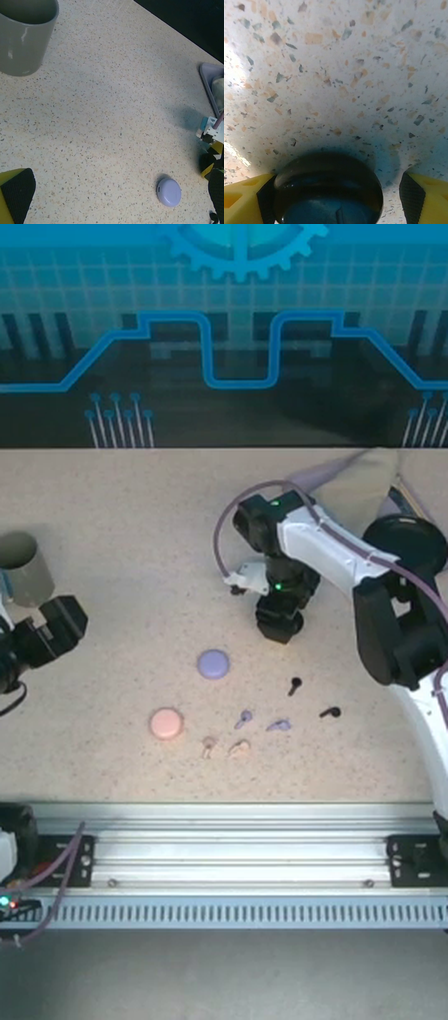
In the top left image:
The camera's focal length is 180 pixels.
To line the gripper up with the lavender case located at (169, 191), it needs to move 0.09 metres to the right.
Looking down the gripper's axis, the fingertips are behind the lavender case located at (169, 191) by 0.16 metres.
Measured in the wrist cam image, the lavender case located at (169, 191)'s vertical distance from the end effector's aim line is 0.20 metres down.
